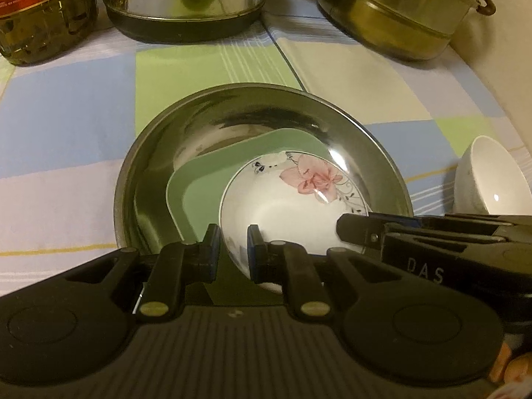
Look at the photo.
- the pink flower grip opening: 37 mm
